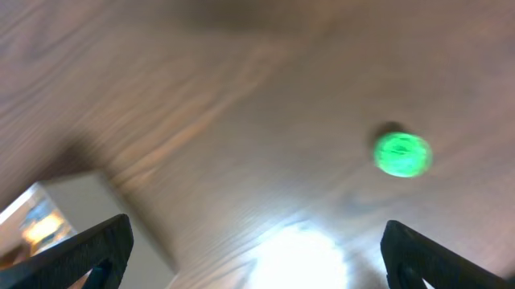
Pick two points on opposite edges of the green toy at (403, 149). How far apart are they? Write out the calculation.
True size ≈ 5.2 cm
Edges: (403, 132), (403, 177)
Size in the image = 177 − 132 = 45 px
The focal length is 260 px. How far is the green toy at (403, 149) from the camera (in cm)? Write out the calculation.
Distance from the camera = focal length × true size ÷ size in the image = 260 × 5.2 ÷ 45 = 30.0 cm
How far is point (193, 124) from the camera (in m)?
0.353
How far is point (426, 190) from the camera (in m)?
0.322
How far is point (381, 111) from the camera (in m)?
0.324
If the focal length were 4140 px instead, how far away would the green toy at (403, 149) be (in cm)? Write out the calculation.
Distance from the camera = focal length × true size ÷ size in the image = 4140 × 5.2 ÷ 45 = 478.4 cm
